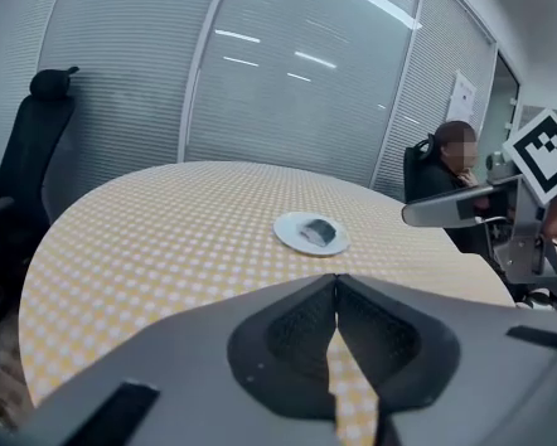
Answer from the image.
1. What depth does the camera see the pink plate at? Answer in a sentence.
This photo doesn't show any pink plate.
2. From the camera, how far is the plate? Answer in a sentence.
In camera coordinates, the plate has a depth of 346 millimetres.
